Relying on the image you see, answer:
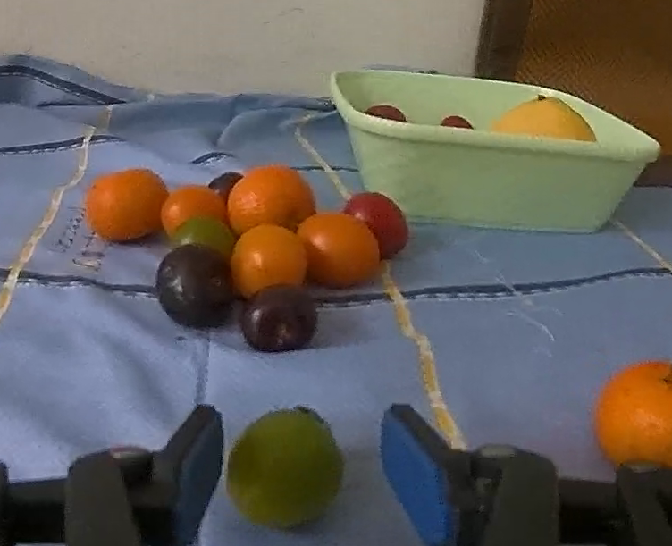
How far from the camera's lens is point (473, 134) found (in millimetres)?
301

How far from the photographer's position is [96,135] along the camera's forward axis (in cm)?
38.9

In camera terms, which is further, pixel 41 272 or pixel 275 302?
pixel 41 272

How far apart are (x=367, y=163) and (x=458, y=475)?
24.1cm

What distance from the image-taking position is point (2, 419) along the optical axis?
0.182 m

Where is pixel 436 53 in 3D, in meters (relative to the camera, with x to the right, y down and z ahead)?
(0.084, -0.181, 0.524)

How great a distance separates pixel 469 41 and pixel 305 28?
140mm

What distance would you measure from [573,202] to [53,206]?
10.56 inches

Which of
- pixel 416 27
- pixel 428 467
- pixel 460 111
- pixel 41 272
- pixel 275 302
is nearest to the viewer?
pixel 428 467

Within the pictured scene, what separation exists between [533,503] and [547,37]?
50.6cm

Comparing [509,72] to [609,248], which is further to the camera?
[509,72]

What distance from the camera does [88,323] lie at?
231mm

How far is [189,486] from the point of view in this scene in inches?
4.13

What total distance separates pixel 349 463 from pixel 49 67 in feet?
1.304

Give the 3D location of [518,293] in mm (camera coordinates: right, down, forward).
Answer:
(79, 9, 280)

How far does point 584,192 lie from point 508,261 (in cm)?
6.4

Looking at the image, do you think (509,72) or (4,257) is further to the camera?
(509,72)

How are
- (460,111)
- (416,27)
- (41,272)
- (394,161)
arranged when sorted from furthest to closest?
1. (416,27)
2. (460,111)
3. (394,161)
4. (41,272)

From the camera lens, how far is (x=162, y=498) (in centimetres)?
9.5

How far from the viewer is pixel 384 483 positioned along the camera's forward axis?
0.180m

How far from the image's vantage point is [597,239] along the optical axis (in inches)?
13.39

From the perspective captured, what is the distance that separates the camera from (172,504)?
95mm

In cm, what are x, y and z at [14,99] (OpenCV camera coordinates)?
(-24.0, -13.0, 44.6)
